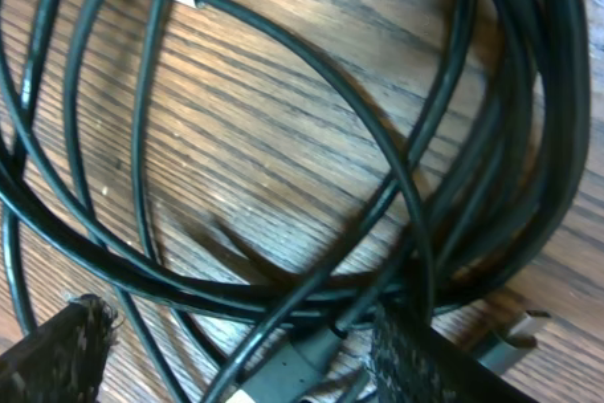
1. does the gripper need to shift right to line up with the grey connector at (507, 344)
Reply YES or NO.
YES
